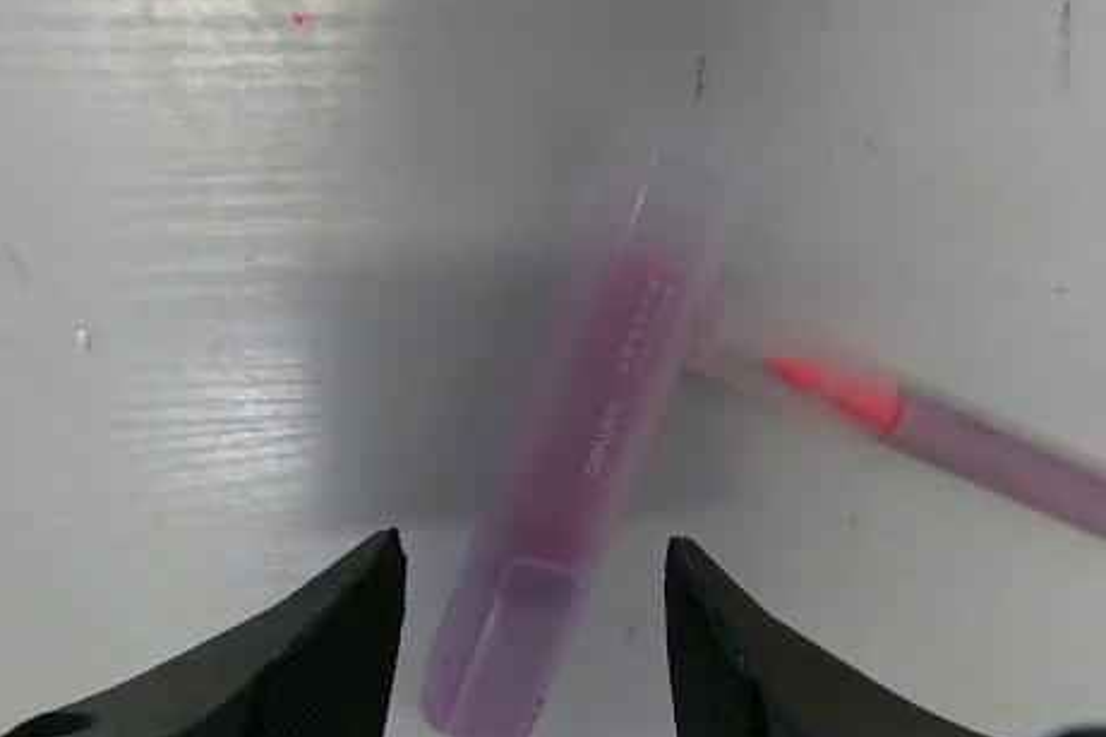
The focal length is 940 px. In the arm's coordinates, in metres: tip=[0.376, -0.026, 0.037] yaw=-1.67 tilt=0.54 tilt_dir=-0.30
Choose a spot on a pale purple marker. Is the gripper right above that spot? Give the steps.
Pale purple marker: at (581, 474)
Where the gripper would land: (520, 489)
Error right in the image ≈ 0.011 m
Error up in the image ≈ 0.003 m
Image right, in the arm's axes = (cos(yaw), sin(yaw)) = (cos(-1.67), sin(-1.67)) = (-0.099, -0.995)
Image up, in the arm's axes = (-sin(yaw), cos(yaw)) = (0.995, -0.099)
Move = error right × image right + error up × image up = 0.011 × (-0.099, -0.995) + 0.003 × (0.995, -0.099) = (0.002, -0.011) m
New position = tip + move = (0.376, -0.026) + (0.002, -0.011) = (0.378, -0.037) m
Distance to move = √(0.002² + (-0.011)²) = 0.011 m
Lined up (within 0.02 m)? 0.011 < 0.02, so yes
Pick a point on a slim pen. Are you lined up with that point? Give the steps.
Slim pen: at (980, 447)
Where the gripper would land: (520, 489)
Error right in the image ≈ 0.088 m
Error up in the image ≈ 0.005 m
Image right, in the arm's axes = (cos(yaw), sin(yaw)) = (cos(-1.67), sin(-1.67)) = (-0.099, -0.995)
Image up, in the arm's axes = (-sin(yaw), cos(yaw)) = (0.995, -0.099)
Move = error right × image right + error up × image up = 0.088 × (-0.099, -0.995) + 0.005 × (0.995, -0.099) = (-0.004, -0.088) m
New position = tip + move = (0.376, -0.026) + (-0.004, -0.088) = (0.372, -0.114) m
Distance to move = √((-0.004)² + (-0.088)²) = 0.088 m
Lined up (within 0.02 m)? 0.088 ≥ 0.02, so no
